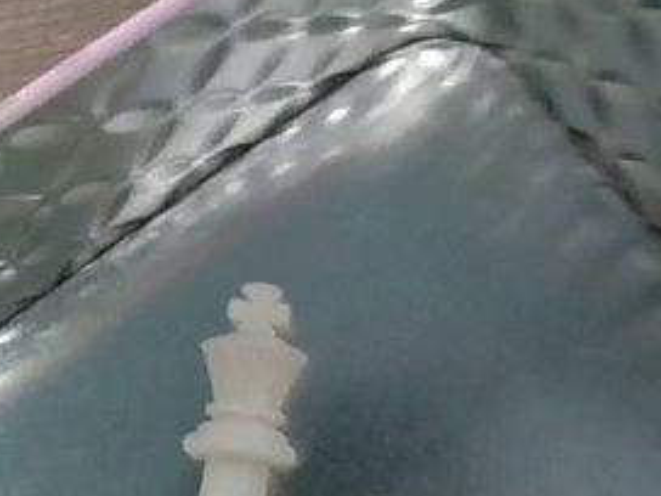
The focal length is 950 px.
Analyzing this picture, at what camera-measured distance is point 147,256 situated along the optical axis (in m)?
0.129

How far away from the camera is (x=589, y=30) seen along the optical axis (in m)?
0.110

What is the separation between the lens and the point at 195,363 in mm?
126

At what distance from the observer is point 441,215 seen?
5.18 inches

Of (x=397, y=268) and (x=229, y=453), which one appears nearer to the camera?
(x=229, y=453)

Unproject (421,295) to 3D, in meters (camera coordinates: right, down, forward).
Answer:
(0.012, 0.007, 0.129)

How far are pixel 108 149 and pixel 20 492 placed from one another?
5.0 centimetres

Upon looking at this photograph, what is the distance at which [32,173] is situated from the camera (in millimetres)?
97

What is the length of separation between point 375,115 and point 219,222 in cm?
2.6

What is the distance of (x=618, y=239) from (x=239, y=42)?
59 mm

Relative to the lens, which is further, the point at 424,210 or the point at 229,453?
the point at 424,210

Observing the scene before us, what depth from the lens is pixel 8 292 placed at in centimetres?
11.8

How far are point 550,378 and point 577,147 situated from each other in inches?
1.25

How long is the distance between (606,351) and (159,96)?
2.66 inches

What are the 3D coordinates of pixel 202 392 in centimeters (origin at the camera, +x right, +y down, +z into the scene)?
(-1.7, 1.9, 12.6)

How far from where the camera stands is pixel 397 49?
0.439 ft

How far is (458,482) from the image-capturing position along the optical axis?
0.122 m

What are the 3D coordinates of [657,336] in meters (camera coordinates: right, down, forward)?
(0.044, 0.012, 0.126)

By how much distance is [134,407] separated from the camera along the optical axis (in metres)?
0.125
